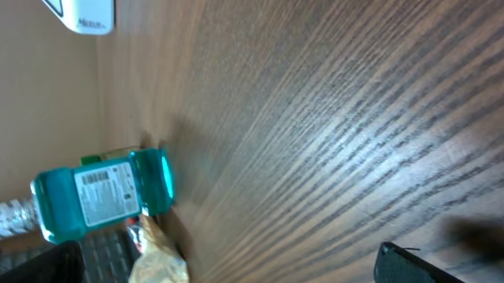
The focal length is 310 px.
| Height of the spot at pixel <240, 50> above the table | 0 millimeters |
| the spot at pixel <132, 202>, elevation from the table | 45 millimeters |
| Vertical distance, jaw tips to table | 58 millimeters |
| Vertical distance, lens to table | 94 millimeters |
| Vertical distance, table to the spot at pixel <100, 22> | 21 millimeters |
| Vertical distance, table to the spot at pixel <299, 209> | 0 millimeters |
